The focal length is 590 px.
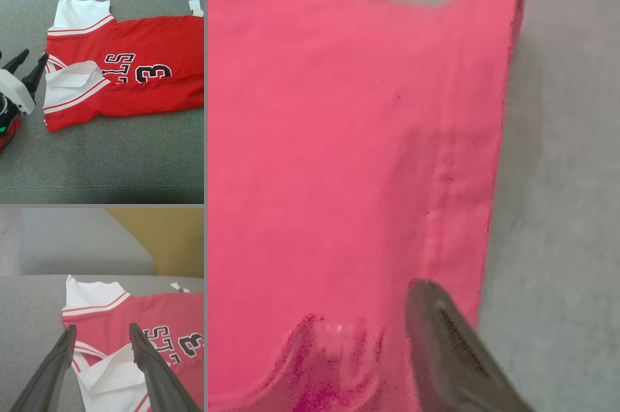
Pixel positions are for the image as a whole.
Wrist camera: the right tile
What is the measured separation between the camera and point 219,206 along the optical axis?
170mm

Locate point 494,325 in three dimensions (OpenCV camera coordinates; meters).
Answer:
(0.021, 0.033, 0.166)

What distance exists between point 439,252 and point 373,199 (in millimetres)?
24

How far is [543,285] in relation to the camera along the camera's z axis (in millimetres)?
174

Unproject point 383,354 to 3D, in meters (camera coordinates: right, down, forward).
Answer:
(-0.008, 0.039, 0.152)

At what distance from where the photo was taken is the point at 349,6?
8.14 inches

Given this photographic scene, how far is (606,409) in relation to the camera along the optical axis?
6.30 inches

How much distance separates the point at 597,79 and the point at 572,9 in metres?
0.033

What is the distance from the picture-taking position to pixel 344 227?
0.170 metres

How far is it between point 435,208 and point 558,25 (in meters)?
0.091

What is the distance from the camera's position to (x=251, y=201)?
17.1cm

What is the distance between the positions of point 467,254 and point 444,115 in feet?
0.130

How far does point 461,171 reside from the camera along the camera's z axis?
0.174m

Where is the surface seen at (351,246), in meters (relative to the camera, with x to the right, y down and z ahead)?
(-0.018, 0.012, 0.168)

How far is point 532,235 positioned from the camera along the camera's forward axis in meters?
0.180

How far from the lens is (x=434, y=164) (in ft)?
0.573

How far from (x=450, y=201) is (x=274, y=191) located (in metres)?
0.051
